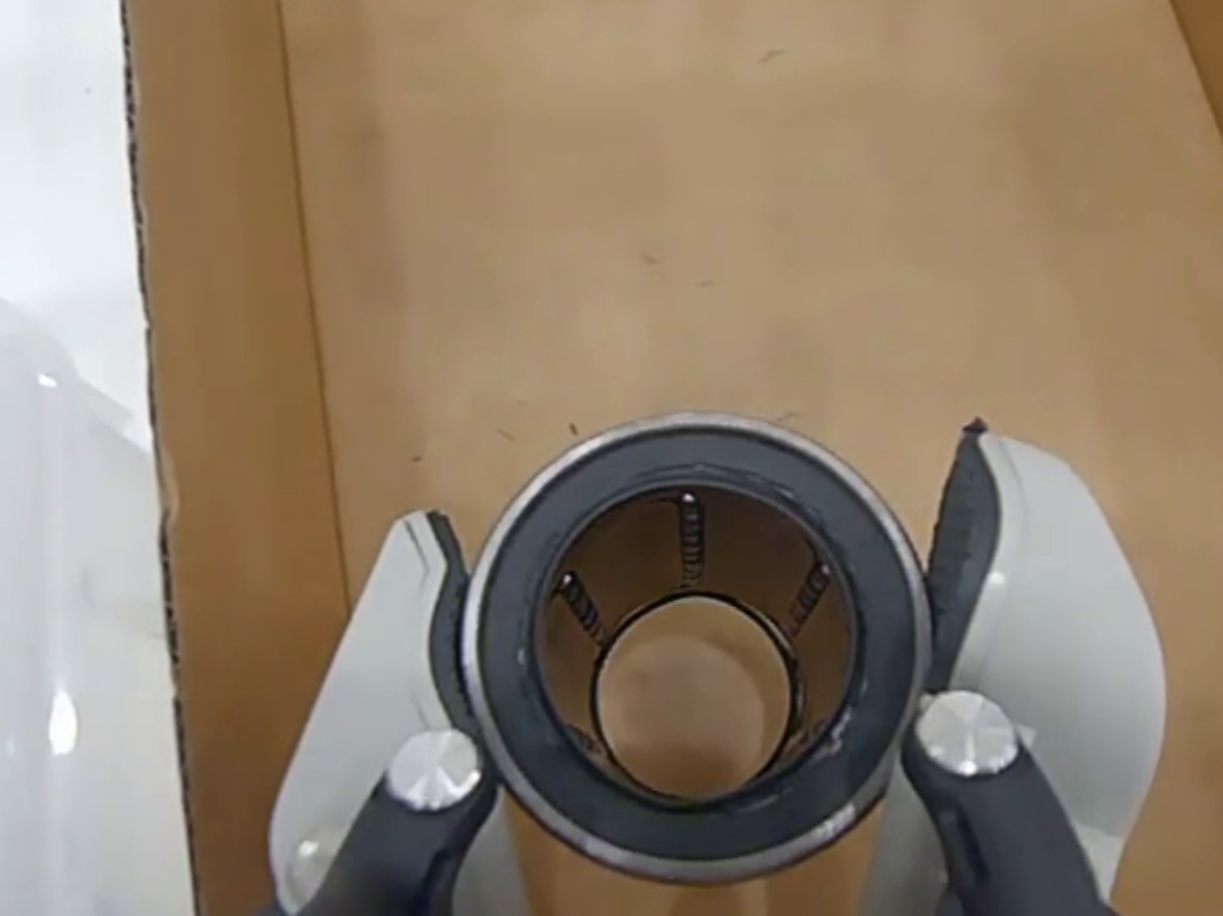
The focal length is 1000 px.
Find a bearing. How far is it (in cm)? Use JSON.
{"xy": [498, 661], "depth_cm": 10.7}
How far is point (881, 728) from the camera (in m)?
0.105
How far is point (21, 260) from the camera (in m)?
0.222
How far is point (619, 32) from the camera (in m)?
0.223
